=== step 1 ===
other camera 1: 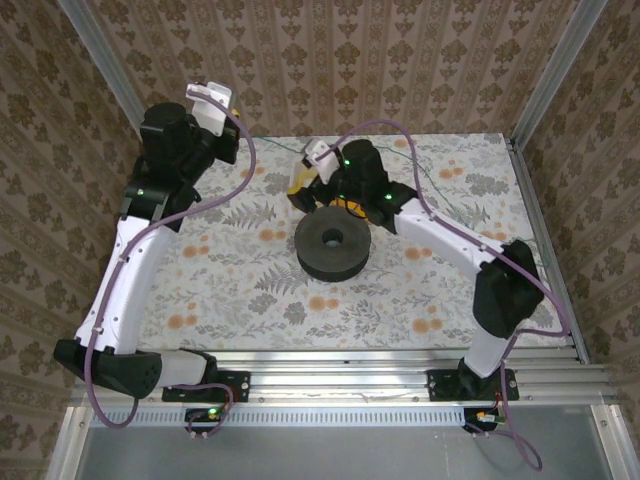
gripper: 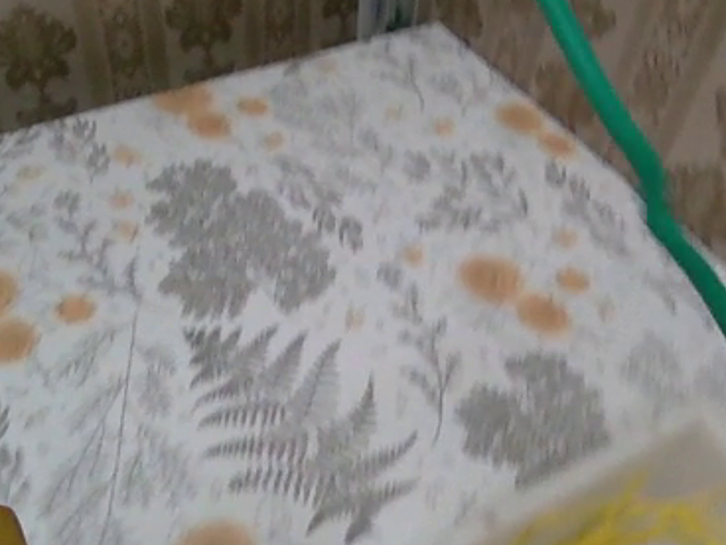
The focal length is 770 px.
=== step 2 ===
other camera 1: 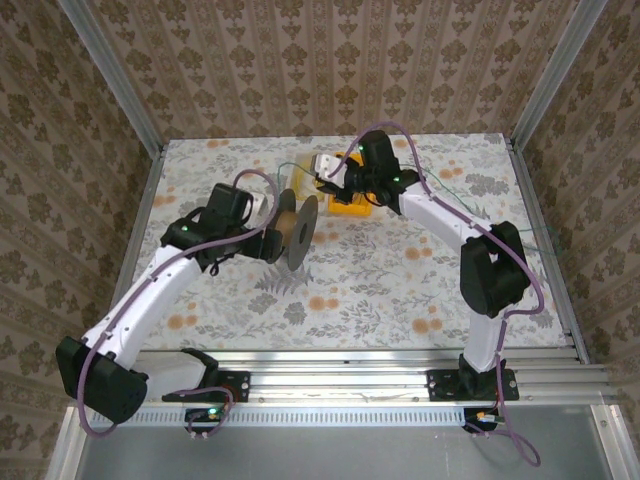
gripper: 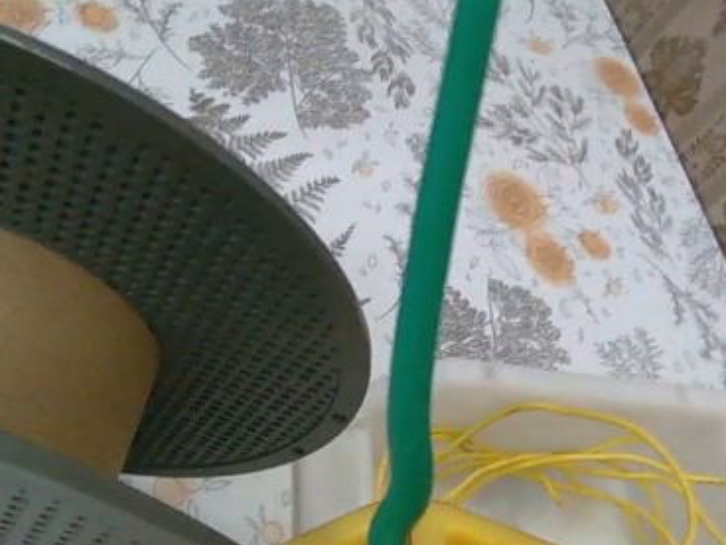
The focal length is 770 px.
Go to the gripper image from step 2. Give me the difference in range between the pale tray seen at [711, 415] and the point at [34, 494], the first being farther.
20.3 cm
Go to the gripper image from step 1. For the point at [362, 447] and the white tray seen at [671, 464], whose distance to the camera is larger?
the point at [362, 447]
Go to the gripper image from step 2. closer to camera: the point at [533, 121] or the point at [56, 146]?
the point at [56, 146]
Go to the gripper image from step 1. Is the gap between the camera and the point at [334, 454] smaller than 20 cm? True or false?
false
